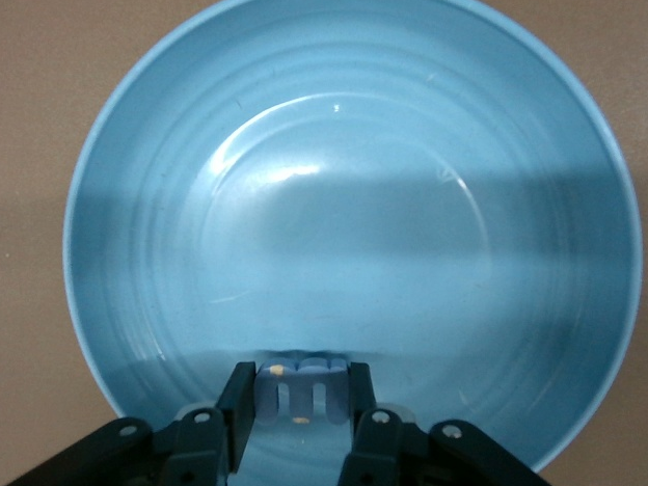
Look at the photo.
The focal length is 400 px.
the blue plate near column 333, row 192 distance from lens: 156 mm.
the spot at column 313, row 305 distance from lens: 164 mm.
the small blue letter near column 298, row 394 distance from lens: 152 mm.
the spot at column 405, row 289 distance from lens: 159 mm.
the spot at column 322, row 36 distance from lens: 140 mm.
